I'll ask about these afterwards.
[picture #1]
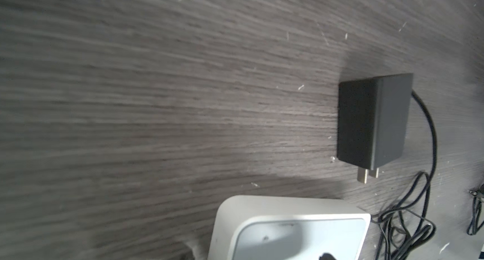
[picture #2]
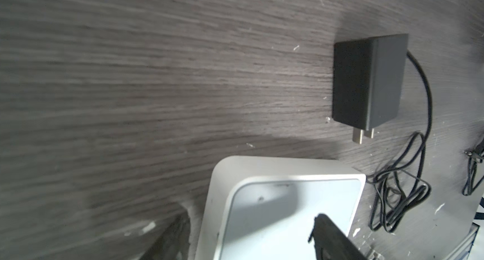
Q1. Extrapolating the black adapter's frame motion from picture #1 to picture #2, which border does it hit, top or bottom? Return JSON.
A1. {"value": "top"}

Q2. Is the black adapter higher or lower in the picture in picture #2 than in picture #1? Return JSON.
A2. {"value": "higher"}

